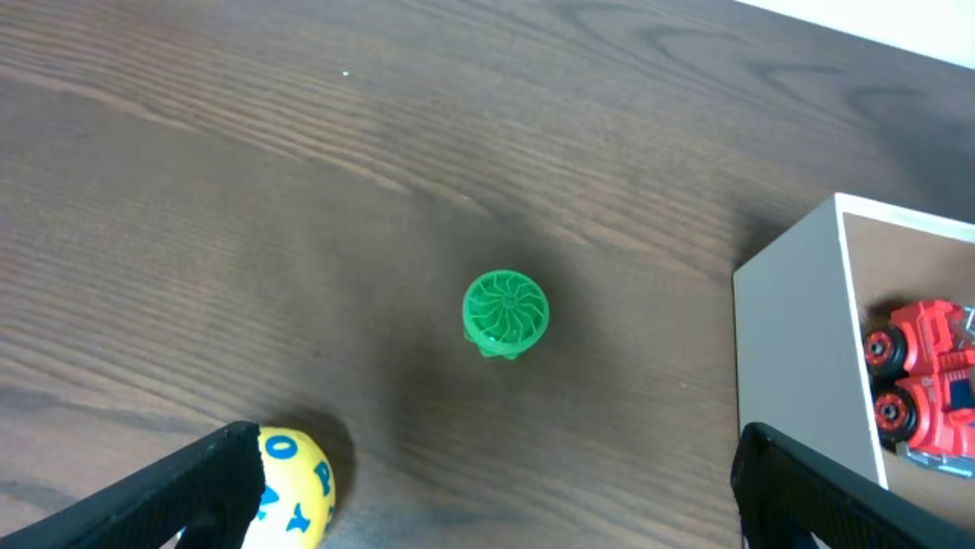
- If a detector's box for the yellow ball landed squarely on the green round toy, is the box displaced to the right or left of where it belongs?
Options: right | left
- right
- If the yellow ball must end up exactly halfway across the photo, which way does it travel, right or left?
Options: right | left
- right
- Suppose a haze effect is added that grows stronger toward the bottom of the picture; which of the yellow ball or the green round toy looks hazier?
Options: the green round toy | the yellow ball
- the yellow ball
